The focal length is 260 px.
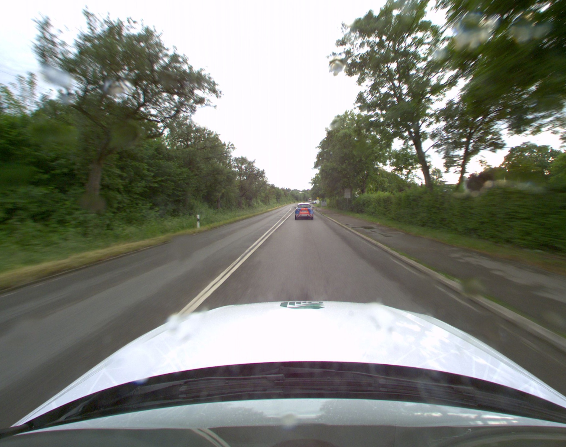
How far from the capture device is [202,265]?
6.68m

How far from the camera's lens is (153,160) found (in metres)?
18.7

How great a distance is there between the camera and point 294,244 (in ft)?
30.3

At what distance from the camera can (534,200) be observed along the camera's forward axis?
6.69 m

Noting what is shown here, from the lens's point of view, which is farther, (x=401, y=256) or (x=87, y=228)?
(x=87, y=228)

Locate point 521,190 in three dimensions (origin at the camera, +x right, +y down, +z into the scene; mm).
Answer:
(6960, -935, 7182)

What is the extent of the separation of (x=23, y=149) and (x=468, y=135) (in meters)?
21.8

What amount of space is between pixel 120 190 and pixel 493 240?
1852 cm

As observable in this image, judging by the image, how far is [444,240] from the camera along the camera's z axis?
8801mm

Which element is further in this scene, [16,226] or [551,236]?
[16,226]

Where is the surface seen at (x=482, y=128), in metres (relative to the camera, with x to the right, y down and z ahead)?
(11.06, -5.20, 13.51)

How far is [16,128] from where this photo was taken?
12.0 m

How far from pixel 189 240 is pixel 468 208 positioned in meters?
11.6

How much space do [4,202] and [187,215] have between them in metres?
11.4

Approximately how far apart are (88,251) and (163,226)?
22.7 ft

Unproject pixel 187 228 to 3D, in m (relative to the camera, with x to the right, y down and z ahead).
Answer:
(-6.02, 0.25, 17.27)

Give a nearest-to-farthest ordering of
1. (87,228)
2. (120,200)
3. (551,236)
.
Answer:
(551,236)
(87,228)
(120,200)

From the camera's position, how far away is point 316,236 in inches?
449

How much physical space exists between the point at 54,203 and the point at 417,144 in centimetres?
1812

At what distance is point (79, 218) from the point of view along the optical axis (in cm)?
1192

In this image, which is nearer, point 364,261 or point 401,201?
point 364,261

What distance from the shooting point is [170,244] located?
438 inches

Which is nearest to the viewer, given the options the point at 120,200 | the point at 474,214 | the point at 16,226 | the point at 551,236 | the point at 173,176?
the point at 551,236
